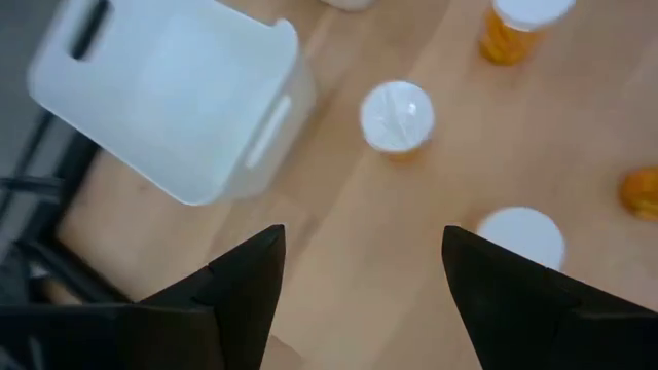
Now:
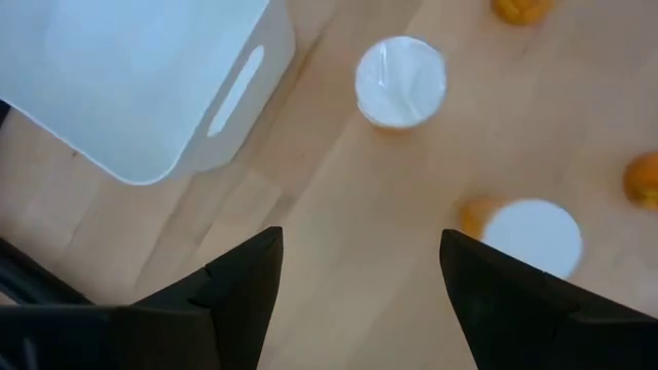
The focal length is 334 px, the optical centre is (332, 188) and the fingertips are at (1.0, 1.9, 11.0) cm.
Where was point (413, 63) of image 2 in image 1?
[405, 100]
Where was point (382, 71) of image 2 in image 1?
[382, 108]
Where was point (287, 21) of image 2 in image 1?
[308, 75]
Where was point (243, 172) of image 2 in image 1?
[276, 198]
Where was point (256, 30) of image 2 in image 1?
[284, 83]
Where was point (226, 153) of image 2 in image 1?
[261, 182]
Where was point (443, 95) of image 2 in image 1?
[433, 124]
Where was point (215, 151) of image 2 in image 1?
[252, 179]
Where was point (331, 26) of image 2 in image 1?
[346, 80]
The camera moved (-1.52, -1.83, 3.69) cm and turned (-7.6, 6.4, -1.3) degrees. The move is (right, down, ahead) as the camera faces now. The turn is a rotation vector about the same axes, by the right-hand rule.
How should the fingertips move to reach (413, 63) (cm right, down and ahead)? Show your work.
Match in image 1: (405, 100)
Lens distortion: small
Without the rotation = (405, 100) rotated by (7.6, -6.4, 1.3) degrees = (372, 54)
Shift in x = 372 - 413 = -41 px
Pixels from centre = 372 - 332 = 40 px
Depth = (focal length × move right - pixels from centre × move ahead) / shift = (334 × (-1.52) - 40 × 3.69) / (-41) = (-507.68 - 147.6) / (-41) = -655.28 / (-41) = 16.0 cm
Right of the camera = (x - centre x) × depth / focal length = (413 - 332) × 16.0 / 334 = 3.9 cm
Down from the camera = (y - centre y) × depth / focal length = (63 - 188) × 16.0 / 334 = -6.0 cm
Offset = (right, down, depth) - fingertips = (3.9, -6.0, 16.0) - (1.0, 1.9, 11.0) = (2.9, -7.9, 5.0) cm
Between the fingers? no
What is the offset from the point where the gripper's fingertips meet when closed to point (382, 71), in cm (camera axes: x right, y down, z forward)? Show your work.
Match in image 1: (382, 108)
Lens distortion: small
Without the rotation = (382, 108) rotated by (7.6, -6.4, 1.3) degrees = (348, 61)
Shift in x = 348 - 382 = -34 px
Pixels from centre = 348 - 332 = 16 px
Depth = (focal length × move right - pixels from centre × move ahead) / shift = (334 × (-1.52) - 16 × 3.69) / (-34) = (-507.68 - 59.04) / (-34) = -566.72 / (-34) = 16.7 cm
Right of the camera = (x - centre x) × depth / focal length = (382 - 332) × 16.7 / 334 = 2.5 cm
Down from the camera = (y - centre y) × depth / focal length = (71 - 188) × 16.7 / 334 = -5.8 cm
Offset = (right, down, depth) - fingertips = (2.5, -5.8, 16.7) - (1.0, 1.9, 11.0) = (1.5, -7.7, 5.7) cm
Between the fingers? no
